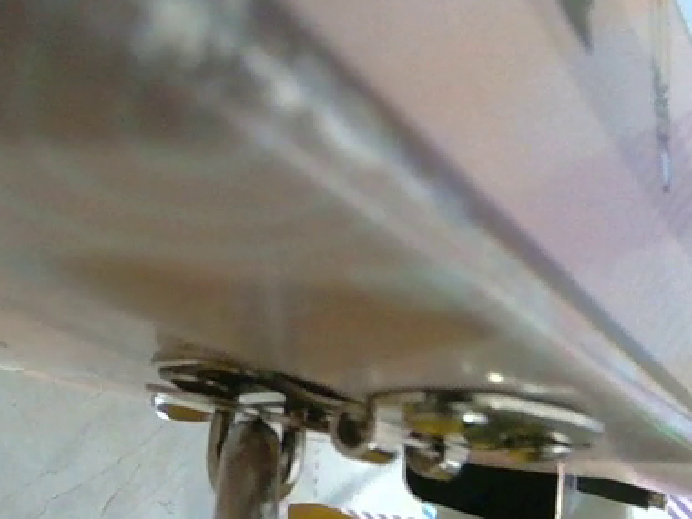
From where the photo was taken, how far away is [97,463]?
21.6 centimetres

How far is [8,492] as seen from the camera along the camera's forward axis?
172mm

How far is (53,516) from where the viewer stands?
7.58 inches

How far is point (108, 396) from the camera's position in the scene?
22.2cm

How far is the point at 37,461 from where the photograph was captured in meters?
0.184

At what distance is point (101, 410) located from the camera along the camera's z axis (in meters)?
0.216

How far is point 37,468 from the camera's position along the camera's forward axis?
184 millimetres

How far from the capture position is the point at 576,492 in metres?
0.181
